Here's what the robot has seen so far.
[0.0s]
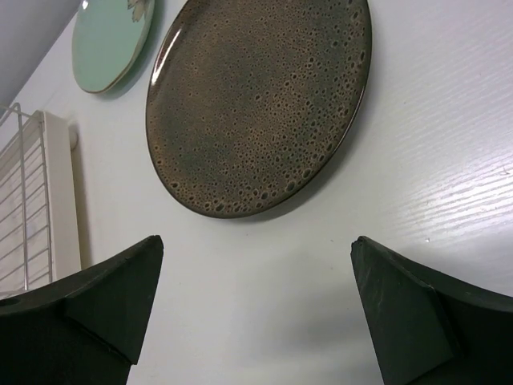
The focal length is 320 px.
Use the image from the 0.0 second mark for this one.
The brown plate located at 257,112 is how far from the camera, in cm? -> Around 27.6 centimeters
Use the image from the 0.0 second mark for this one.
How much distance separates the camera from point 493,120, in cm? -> Around 18.1 centimeters
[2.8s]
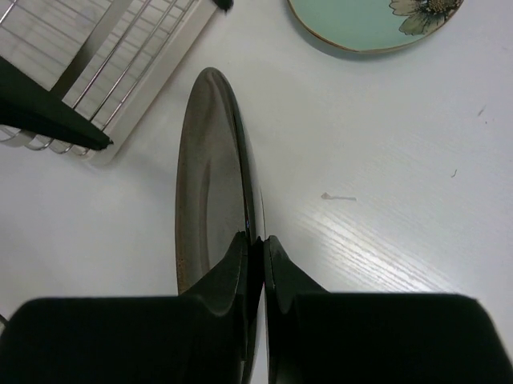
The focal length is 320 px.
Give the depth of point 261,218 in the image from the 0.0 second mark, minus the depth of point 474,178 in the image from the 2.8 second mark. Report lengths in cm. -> -4.4 centimeters
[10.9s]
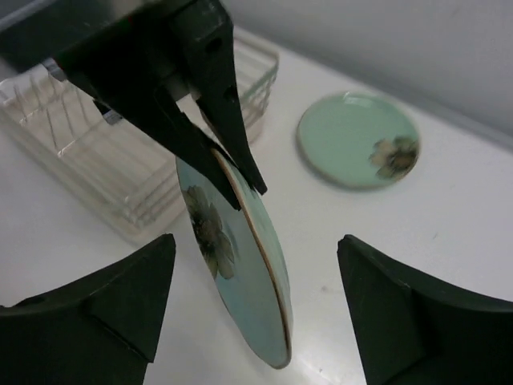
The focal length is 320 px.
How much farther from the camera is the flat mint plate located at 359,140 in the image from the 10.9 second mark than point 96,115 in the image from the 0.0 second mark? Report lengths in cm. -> 7.6 centimeters
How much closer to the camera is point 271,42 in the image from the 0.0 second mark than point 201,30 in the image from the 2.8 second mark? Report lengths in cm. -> 10.7 centimeters
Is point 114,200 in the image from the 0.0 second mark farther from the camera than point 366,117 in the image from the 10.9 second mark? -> No
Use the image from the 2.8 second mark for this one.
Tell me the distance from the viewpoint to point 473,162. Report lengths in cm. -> Around 31.4 centimeters
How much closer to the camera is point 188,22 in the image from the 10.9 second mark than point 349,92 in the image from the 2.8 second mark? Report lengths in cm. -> 22.7 centimeters
